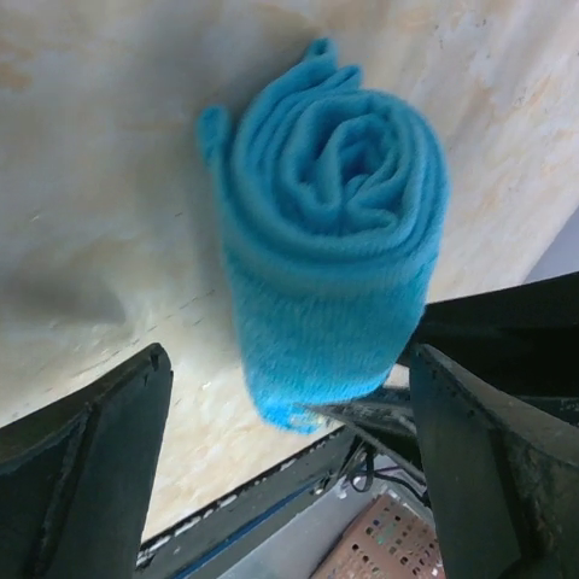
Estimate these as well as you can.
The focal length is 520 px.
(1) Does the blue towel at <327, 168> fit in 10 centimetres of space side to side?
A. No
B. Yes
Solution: B. Yes
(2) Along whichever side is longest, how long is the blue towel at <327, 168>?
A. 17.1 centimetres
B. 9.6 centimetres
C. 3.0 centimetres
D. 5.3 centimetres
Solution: B. 9.6 centimetres
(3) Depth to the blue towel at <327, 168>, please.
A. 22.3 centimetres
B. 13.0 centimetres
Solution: B. 13.0 centimetres
